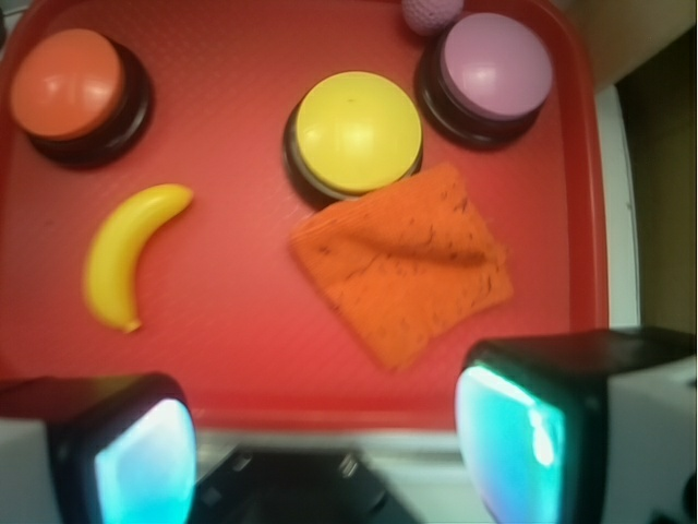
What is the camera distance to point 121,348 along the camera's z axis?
243mm

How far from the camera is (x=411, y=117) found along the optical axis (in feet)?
0.76

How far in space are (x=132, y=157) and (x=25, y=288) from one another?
0.401ft

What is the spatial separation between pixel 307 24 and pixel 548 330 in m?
0.30

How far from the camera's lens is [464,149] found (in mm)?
266

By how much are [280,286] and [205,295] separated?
2.07 inches

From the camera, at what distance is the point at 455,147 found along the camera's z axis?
0.871 ft

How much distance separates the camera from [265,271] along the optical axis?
0.25 metres

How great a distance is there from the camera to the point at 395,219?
0.23 m

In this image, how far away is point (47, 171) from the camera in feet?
0.82

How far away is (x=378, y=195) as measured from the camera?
0.23 metres

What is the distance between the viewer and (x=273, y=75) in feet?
0.88

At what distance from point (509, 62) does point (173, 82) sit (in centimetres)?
24.0

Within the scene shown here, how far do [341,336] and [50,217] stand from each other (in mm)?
228

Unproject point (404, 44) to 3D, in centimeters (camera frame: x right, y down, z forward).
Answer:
(5.7, -17.4, 27.3)

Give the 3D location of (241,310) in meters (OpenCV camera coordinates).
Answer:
(-0.063, 0.030, 0.250)

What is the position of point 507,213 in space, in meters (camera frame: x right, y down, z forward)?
(0.132, -0.040, 0.266)

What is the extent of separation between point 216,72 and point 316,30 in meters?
0.09
